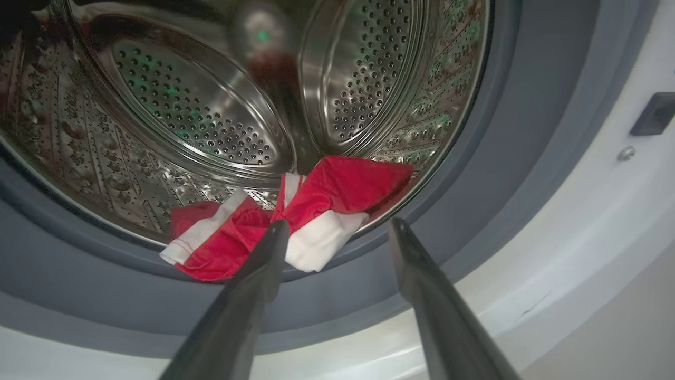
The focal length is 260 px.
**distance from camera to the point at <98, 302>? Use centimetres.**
16.2 cm

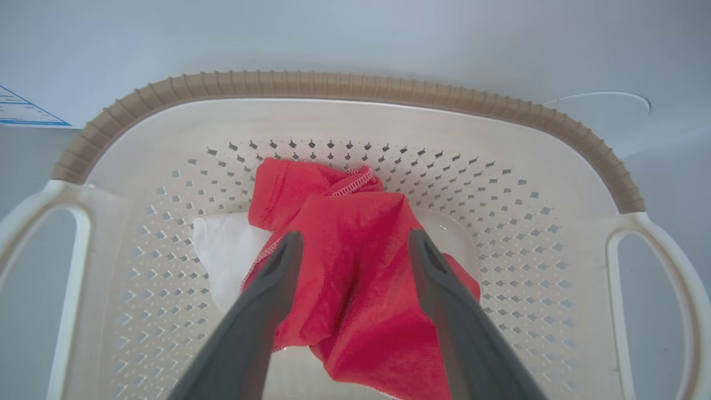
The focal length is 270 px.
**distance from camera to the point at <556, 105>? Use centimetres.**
23.0 cm

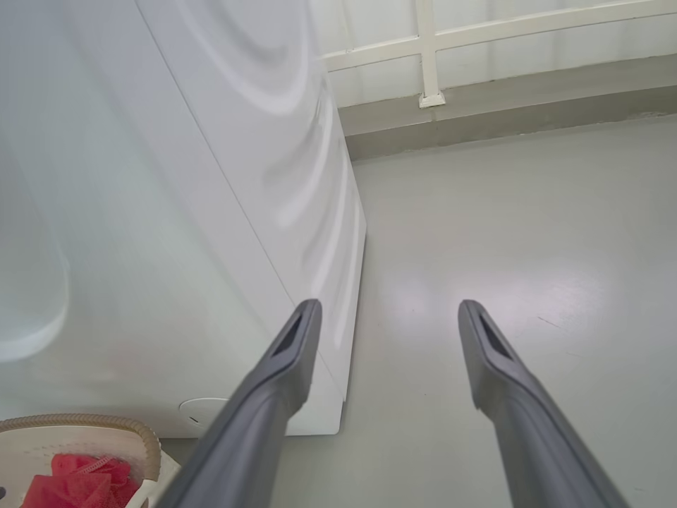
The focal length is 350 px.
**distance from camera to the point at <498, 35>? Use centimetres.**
94.2 cm

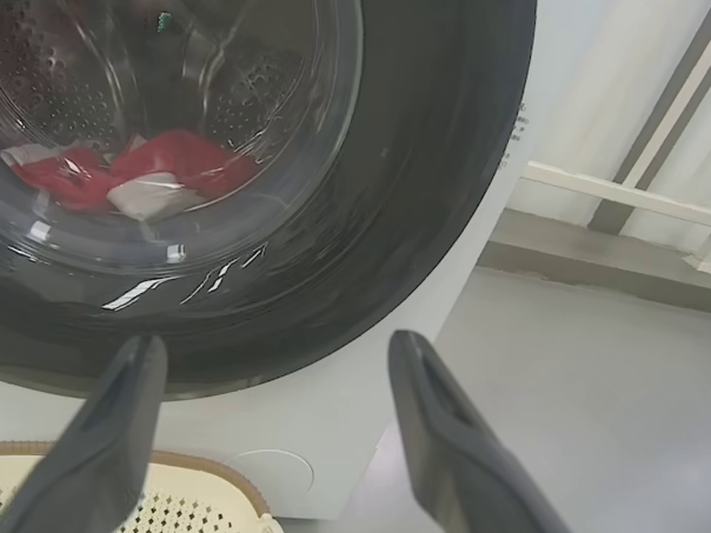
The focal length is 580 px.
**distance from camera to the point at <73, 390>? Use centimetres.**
41.7 cm

